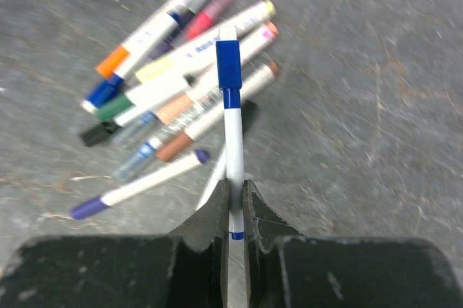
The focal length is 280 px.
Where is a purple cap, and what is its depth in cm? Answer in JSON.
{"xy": [92, 206], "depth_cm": 23.2}
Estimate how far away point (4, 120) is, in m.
0.246
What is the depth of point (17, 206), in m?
0.241
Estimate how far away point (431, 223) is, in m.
0.224
